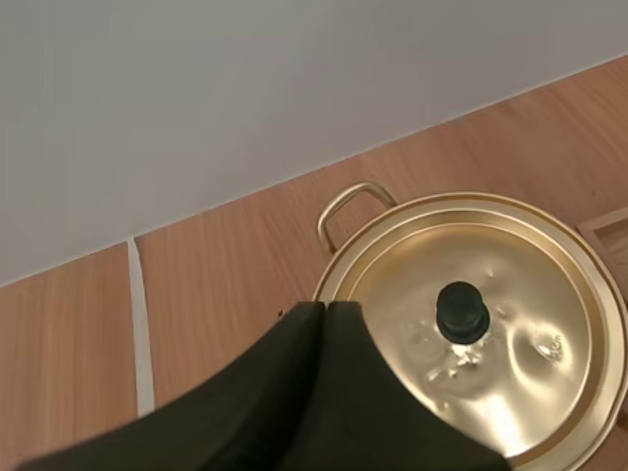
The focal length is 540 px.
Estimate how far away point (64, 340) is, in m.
0.41
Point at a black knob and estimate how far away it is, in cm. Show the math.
Position in the image: (462, 311)
Edge pixels: (437, 312), (488, 312)
Apparent size = 488 − 437 = 51 px
Physical size ≈ 2.7 cm
Depth = focal length × physical size ÷ apparent size = 540 × 2.7 ÷ 51 = 28.6 cm
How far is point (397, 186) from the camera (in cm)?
43.5
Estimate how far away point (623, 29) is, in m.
0.45
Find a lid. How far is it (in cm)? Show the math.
Position in the image: (495, 316)
Edge pixels: (388, 209), (609, 427)
Apparent size = √((609 − 388)² + (427 − 209)²) = 310 px
Physical size ≈ 16.3 cm
Depth = focal length × physical size ÷ apparent size = 540 × 16.3 ÷ 310 = 28.4 cm
